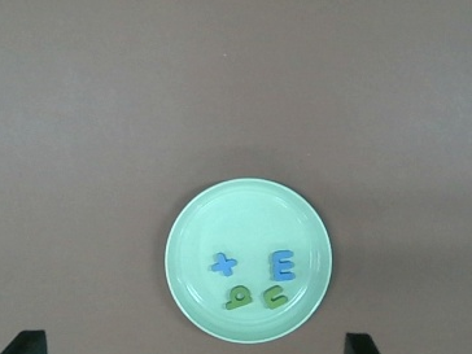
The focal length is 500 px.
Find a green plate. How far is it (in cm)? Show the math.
Position in the image: (247, 249)
Edges: (165, 261), (331, 261)
Apparent span = 331 − 165 = 166 px
Real span ≈ 20.0 cm
Distance from the camera = focal length × real span / apparent span = 500 × 20.0 / 166 = 60.2 cm
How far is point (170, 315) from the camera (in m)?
0.629
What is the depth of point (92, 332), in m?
0.628
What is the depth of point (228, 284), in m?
0.625
